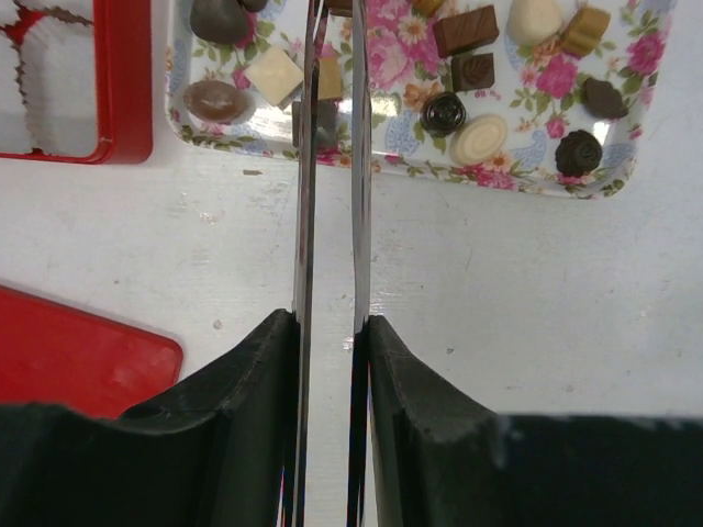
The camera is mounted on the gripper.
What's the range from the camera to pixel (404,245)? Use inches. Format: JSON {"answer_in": 12.8}
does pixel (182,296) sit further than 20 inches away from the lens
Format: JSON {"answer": false}
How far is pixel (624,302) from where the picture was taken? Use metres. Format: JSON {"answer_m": 0.334}
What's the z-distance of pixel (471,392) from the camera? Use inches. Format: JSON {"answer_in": 13.7}
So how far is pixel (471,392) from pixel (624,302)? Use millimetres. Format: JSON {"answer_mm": 125}
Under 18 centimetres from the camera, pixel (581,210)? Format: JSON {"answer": false}
